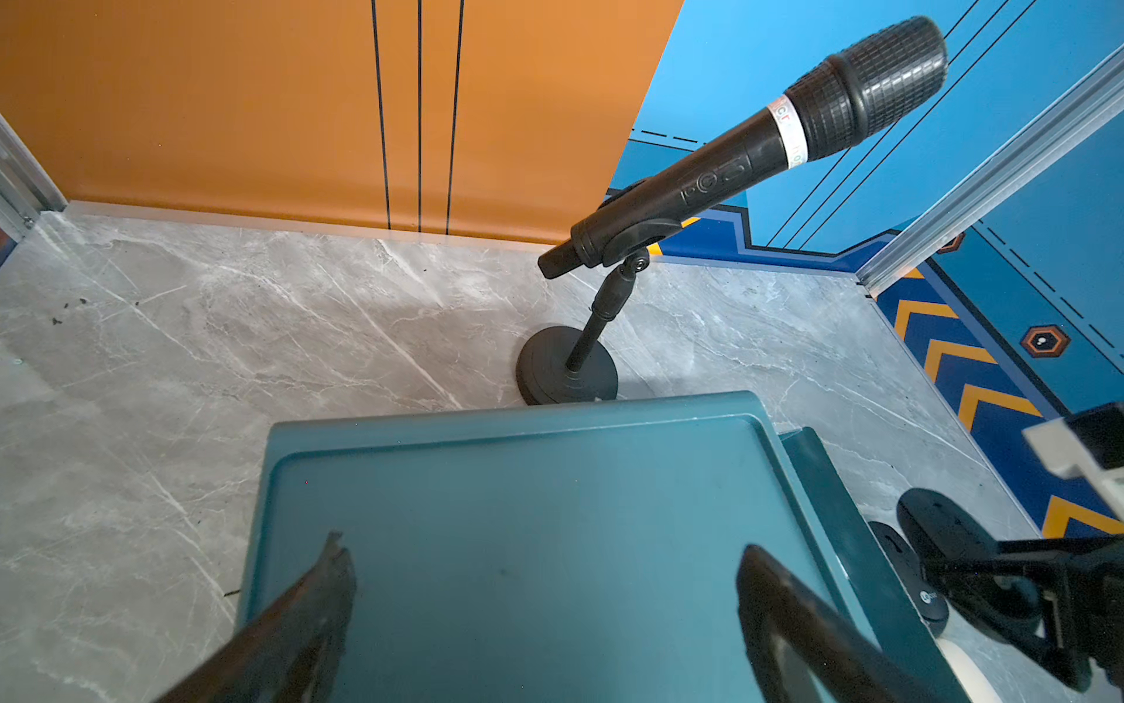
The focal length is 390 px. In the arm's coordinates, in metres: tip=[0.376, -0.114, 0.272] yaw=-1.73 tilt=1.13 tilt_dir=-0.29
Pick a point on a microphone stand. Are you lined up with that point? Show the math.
Microphone stand: at (564, 367)
Spot straight below the gripper: (456, 631)
Offset right in the image ≈ 0.080 m
Offset up in the image ≈ 0.219 m
Image right, in the arm's axes = (cos(yaw), sin(yaw)) = (cos(-1.73), sin(-1.73)) = (-0.159, -0.987)
Image up, in the arm's axes = (-sin(yaw), cos(yaw)) = (0.987, -0.159)
Move = offset right × image right + offset up × image up = 0.080 × (-0.159, -0.987) + 0.219 × (0.987, -0.159) = (0.203, -0.114) m
New position = tip + move = (0.376, -0.114) + (0.203, -0.114) = (0.579, -0.228) m
Distance to move = √(0.203² + (-0.114)²) = 0.233 m
Lined up (within 0.02 m)? 0.233 ≥ 0.02, so no
